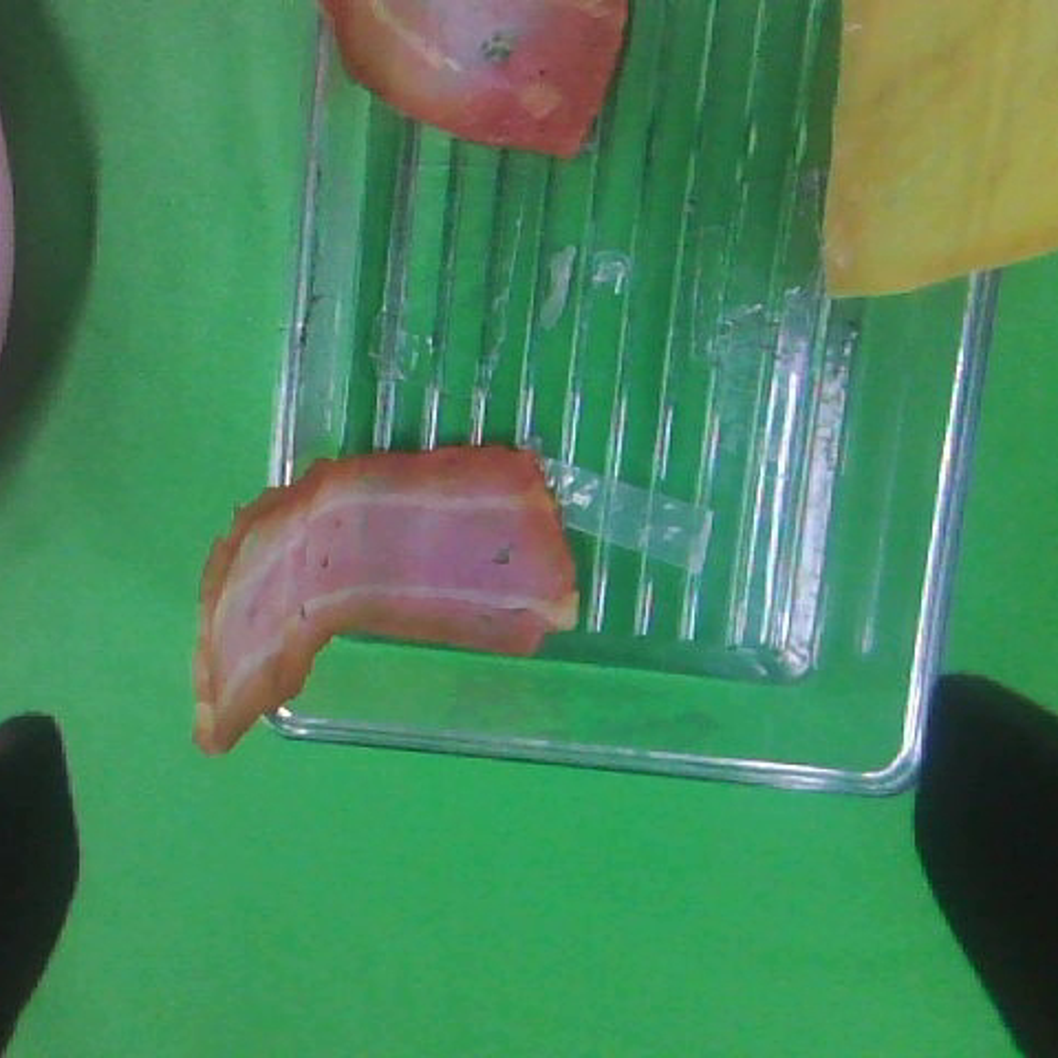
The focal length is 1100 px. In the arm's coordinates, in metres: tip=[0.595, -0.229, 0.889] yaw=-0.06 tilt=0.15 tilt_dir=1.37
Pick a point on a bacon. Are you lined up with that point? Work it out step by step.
Bacon: at (437, 545)
Going straight down, the gripper lands at: (448, 497)
Gap right in the image ≈ -0.002 m
Gap up in the image ≈ -0.011 m
Image right, in the arm's axes = (cos(yaw), sin(yaw)) = (cos(-0.06), sin(-0.06)) = (0.998, -0.060)
Image up, in the arm's axes = (-sin(yaw), cos(yaw)) = (0.060, 0.998)
Move = gap right × image right + gap up × image up = -0.002 × (0.998, -0.060) + (-0.011) × (0.060, 0.998) = (-0.003, -0.011) m
New position = tip + move = (0.595, -0.229) + (-0.003, -0.011) = (0.592, -0.240) m
Length of the move = √((-0.003)² + (-0.011)²) = 0.011 m
Lined up (within 0.02 m)? 0.011 < 0.02, so yes
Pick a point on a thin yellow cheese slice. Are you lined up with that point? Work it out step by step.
Thin yellow cheese slice: at (975, 104)
Going straight down, the gripper lands at: (448, 497)
Gap right in the image ≈ 0.095 m
Gap up in the image ≈ 0.083 m
Image right, in the arm's axes = (cos(yaw), sin(yaw)) = (cos(-0.06), sin(-0.06)) = (0.998, -0.060)
Image up, in the arm's axes = (-sin(yaw), cos(yaw)) = (0.060, 0.998)
Move = gap right × image right + gap up × image up = 0.095 × (0.998, -0.060) + 0.083 × (0.060, 0.998) = (0.100, 0.077) m
New position = tip + move = (0.595, -0.229) + (0.100, 0.077) = (0.695, -0.152) m
Length of the move = √(0.100² + 0.077²) = 0.126 m
Lined up (within 0.02 m)? 0.126 ≥ 0.02, so no
